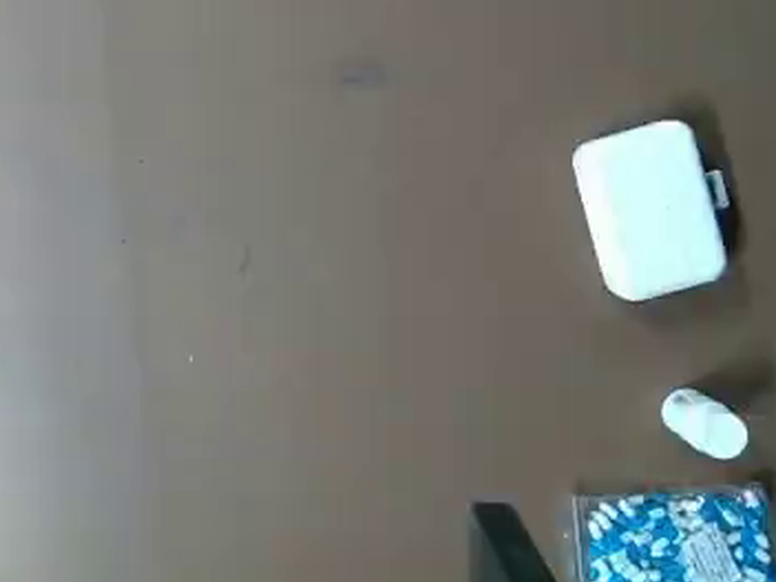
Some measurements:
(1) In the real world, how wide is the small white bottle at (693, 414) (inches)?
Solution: Best guess: 1.3 inches.
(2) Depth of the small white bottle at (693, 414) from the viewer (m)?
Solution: Maybe 0.548 metres.
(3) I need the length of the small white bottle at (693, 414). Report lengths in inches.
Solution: Looks like 2.4 inches.
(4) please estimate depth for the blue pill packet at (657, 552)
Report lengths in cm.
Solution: Close to 57.7 centimetres.
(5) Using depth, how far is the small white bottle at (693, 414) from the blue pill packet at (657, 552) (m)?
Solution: 0.104 metres or so.
